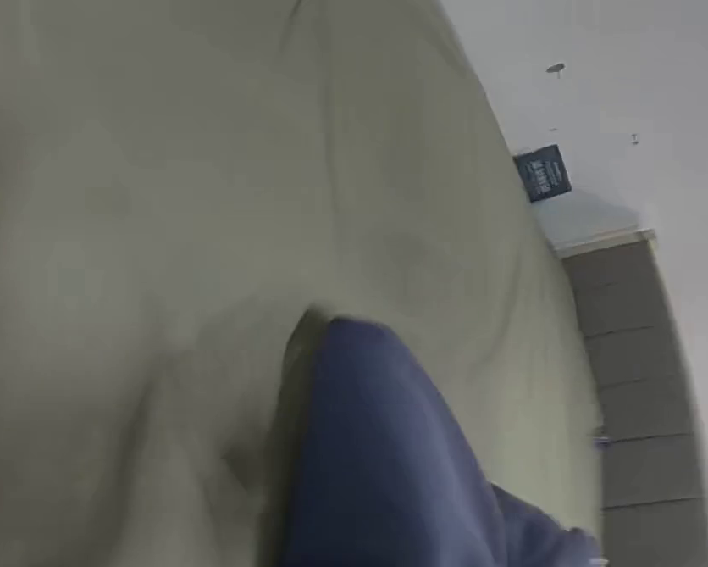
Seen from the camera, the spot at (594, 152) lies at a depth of 1164 millimetres.
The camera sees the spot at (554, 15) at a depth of 938 millimetres.
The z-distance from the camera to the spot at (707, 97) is 962 millimetres.
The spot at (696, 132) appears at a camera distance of 1039 millimetres.
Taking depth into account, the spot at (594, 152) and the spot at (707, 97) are 349 millimetres apart.
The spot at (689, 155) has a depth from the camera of 1092 millimetres.
